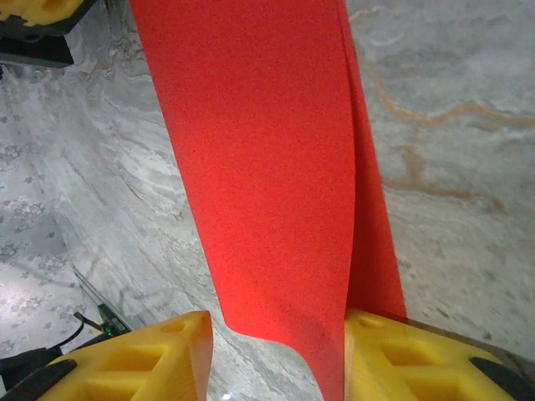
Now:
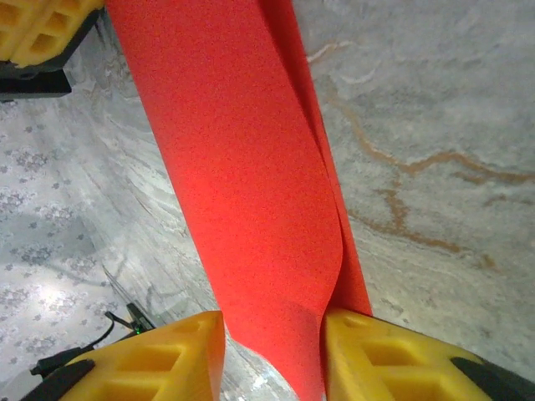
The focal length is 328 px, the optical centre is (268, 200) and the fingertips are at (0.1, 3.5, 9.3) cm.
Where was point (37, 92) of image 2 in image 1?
[38, 58]
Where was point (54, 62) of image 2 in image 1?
[62, 25]
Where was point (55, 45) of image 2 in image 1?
[66, 5]
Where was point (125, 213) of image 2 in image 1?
[111, 202]
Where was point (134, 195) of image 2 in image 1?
[124, 182]
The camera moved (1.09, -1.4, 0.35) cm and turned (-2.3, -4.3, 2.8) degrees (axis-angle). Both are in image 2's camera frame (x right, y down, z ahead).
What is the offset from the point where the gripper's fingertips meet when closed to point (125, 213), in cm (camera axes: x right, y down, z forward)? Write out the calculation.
Match in image 1: (111, 202)
Lens distortion: small
Without the rotation = (111, 202) rotated by (2.3, 4.3, -2.8) degrees = (140, 196)
Parallax in y = 196 - 213 = -17 px
Pixels from centre = 196 - 200 = -4 px
Depth = (focal length * move down - pixels from centre * move ahead) / parallax = (328 * (-1.4) - (-4) * 0.35) / (-17) = (-459.2 - (-1.4)) / (-17) = -457.8 / (-17) = 26.9 cm
Right of the camera = (x - centre x) * depth / focal length = (125 - 268) * 26.9 / 328 = -11.7 cm
Down from the camera = (y - centre y) * depth / focal length = (213 - 200) * 26.9 / 328 = 1.1 cm
Offset = (right, down, depth) - fingertips = (-11.7, 1.1, 26.9) - (0.1, 3.5, 9.3) = (-11.8, -2.4, 17.6) cm
Would the fingertips close on that exact spot? no
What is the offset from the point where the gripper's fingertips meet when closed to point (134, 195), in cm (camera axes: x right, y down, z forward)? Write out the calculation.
Match in image 1: (124, 182)
Lens distortion: small
Without the rotation = (124, 182) rotated by (2.3, 4.3, -2.8) degrees = (151, 176)
Parallax in y = 176 - 195 = -19 px
Pixels from centre = 176 - 200 = -24 px
Depth = (focal length * move down - pixels from centre * move ahead) / parallax = (328 * (-1.4) - (-24) * 0.35) / (-19) = (-459.2 - (-8.4)) / (-19) = -450.8 / (-19) = 23.7 cm
Right of the camera = (x - centre x) * depth / focal length = (134 - 268) * 23.7 / 328 = -9.7 cm
Down from the camera = (y - centre y) * depth / focal length = (195 - 200) * 23.7 / 328 = -0.4 cm
Offset = (right, down, depth) - fingertips = (-9.7, -0.4, 23.7) - (0.1, 3.5, 9.3) = (-9.8, -3.9, 14.4) cm
Would the fingertips close on that exact spot? no
